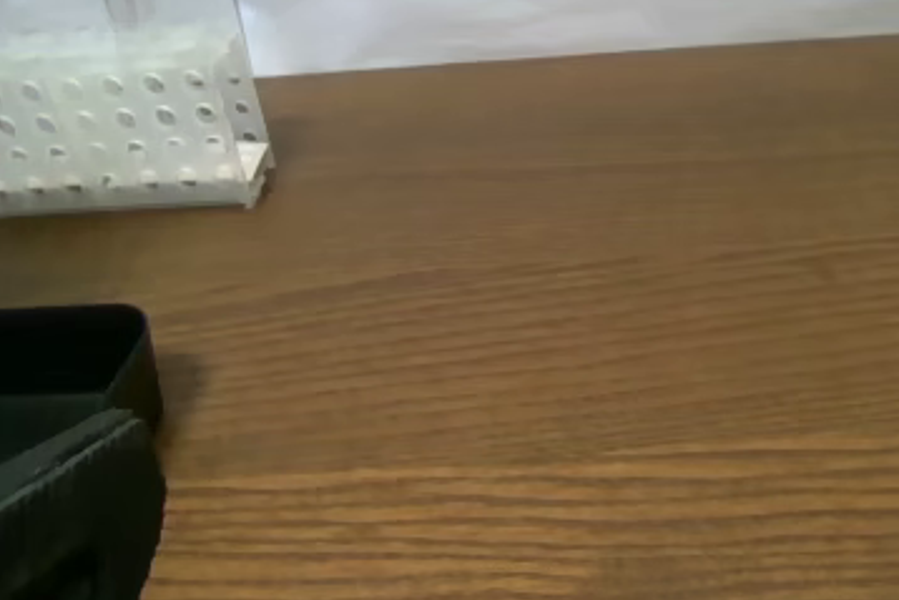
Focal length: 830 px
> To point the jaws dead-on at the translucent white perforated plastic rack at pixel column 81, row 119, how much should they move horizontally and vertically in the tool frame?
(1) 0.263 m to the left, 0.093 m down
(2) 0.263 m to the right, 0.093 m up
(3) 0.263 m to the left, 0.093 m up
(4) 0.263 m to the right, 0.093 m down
(1)
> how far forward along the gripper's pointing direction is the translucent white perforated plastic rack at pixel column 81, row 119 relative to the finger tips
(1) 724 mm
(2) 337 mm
(2)
